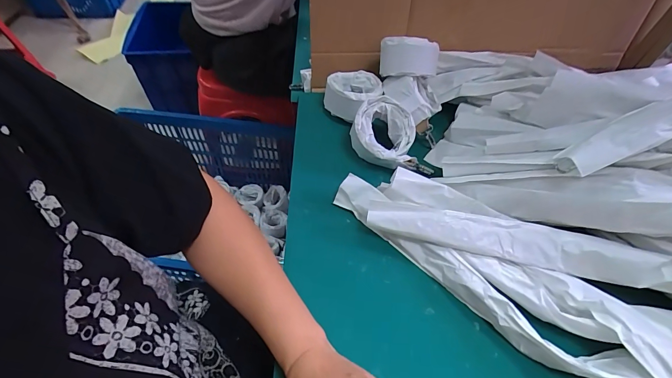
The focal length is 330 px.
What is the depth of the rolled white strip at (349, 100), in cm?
54.4
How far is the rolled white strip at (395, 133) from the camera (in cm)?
49.5
